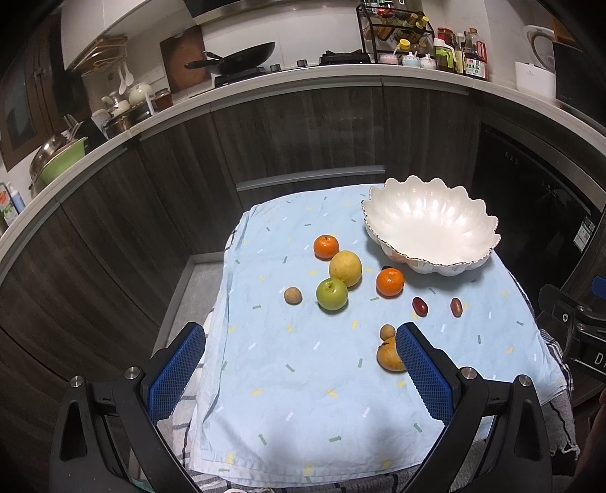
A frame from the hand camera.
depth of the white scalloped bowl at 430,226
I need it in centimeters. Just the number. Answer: 44.7
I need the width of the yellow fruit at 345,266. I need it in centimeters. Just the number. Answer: 5.4
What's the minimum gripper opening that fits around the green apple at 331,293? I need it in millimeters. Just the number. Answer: 47
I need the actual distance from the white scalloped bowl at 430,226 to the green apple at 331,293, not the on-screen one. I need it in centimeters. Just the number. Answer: 28.9
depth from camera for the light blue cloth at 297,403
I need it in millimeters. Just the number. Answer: 259
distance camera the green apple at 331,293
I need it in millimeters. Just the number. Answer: 335
